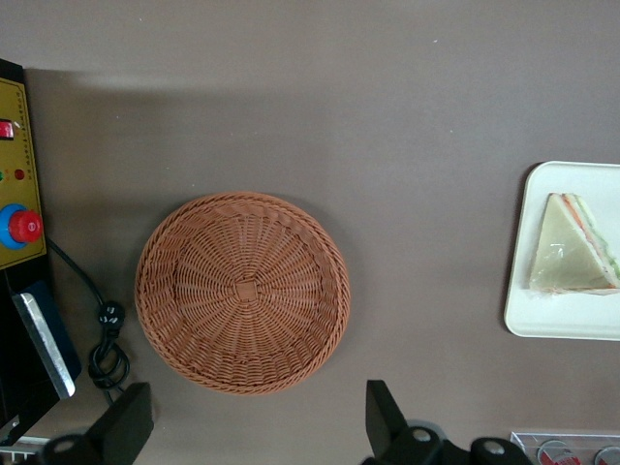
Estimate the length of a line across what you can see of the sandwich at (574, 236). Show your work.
Physical span: about 13.8 cm
Edge pixels: (574, 195), (574, 291)
Span in pixels = 291 - 195 = 96 px
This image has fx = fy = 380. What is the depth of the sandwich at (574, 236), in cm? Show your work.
Depth = focal length * physical span / span in pixels = 380 * 13.8 / 96 = 54.6 cm
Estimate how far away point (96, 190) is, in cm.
53.8
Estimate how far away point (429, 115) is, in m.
0.523
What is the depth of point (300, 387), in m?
0.600
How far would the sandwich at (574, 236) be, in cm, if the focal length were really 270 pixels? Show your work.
Depth = focal length * physical span / span in pixels = 270 * 13.8 / 96 = 38.8 cm
